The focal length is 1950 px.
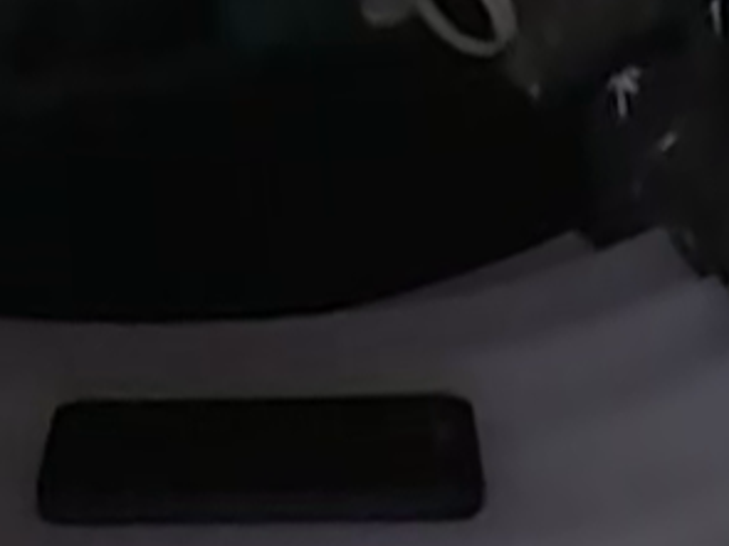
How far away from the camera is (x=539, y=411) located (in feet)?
2.400

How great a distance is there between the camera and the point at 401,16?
140.2cm

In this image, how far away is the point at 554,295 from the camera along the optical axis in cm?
80.4

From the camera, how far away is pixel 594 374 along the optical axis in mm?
742

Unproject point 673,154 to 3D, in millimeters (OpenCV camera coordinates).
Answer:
(221, -85, 1411)

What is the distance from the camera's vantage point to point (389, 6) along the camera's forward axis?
54.88 inches

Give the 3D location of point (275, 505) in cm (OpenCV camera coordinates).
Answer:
(-3.1, 8.0, 66.7)

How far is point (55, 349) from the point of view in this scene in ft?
2.511

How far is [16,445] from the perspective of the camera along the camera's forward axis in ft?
2.302

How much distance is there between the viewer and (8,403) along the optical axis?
0.726 meters

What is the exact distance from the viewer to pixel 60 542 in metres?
0.659
